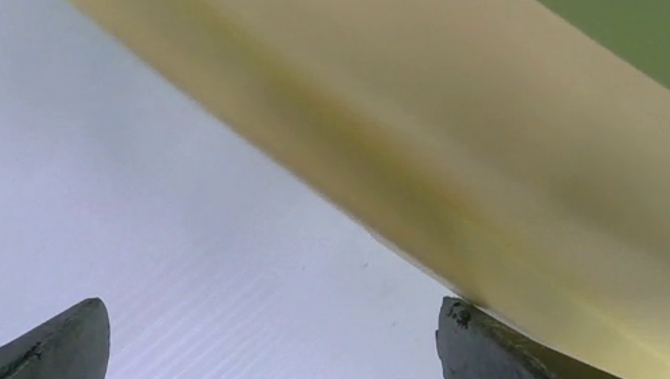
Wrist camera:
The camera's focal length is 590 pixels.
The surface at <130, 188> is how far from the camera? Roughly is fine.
Roughly 18 centimetres
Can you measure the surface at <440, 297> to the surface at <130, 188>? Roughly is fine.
Roughly 12 centimetres
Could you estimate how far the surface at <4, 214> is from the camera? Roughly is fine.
Roughly 17 centimetres
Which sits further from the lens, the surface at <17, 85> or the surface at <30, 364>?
The surface at <17, 85>
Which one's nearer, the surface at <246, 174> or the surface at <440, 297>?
The surface at <246, 174>
